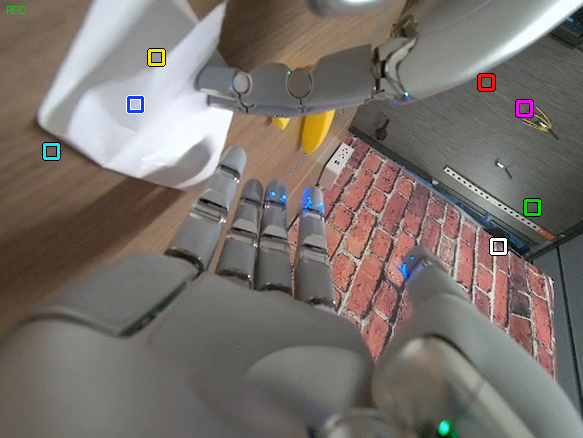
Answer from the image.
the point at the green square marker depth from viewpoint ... 168.9 cm
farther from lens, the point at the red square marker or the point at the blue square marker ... the point at the red square marker
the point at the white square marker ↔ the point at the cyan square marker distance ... 116.1 cm
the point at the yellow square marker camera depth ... 12.0 cm
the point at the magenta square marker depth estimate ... 145.5 cm
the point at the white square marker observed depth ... 91.9 cm
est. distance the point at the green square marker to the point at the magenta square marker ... 61.4 cm
